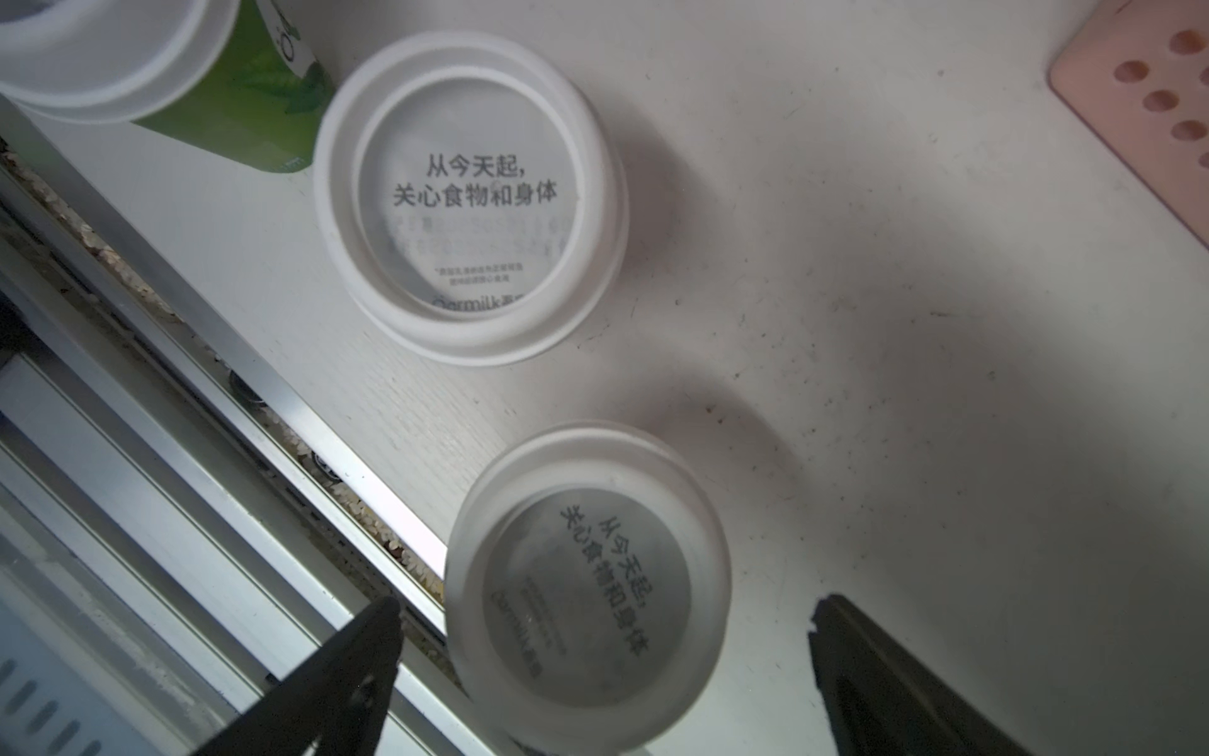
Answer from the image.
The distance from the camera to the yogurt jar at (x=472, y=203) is four inches.
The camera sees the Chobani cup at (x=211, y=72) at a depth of four inches.
